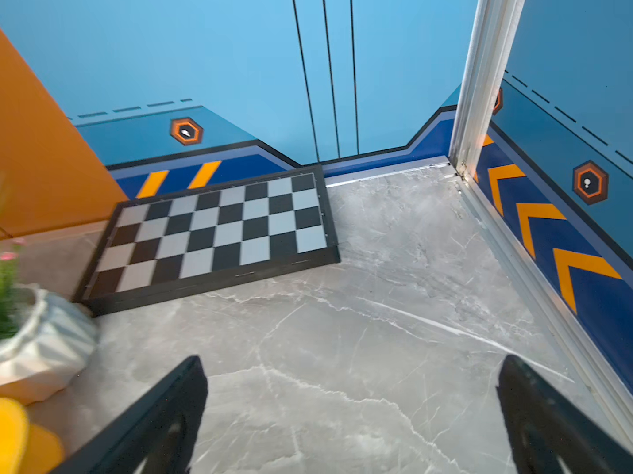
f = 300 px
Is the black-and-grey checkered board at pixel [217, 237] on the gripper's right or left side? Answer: The black-and-grey checkered board at pixel [217, 237]? left.
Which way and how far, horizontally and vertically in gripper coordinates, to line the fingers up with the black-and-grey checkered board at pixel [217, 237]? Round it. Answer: You'd move 18 centimeters to the left and 13 centimeters down.
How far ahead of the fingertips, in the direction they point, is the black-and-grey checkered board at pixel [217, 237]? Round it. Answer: Something like 27 centimeters.
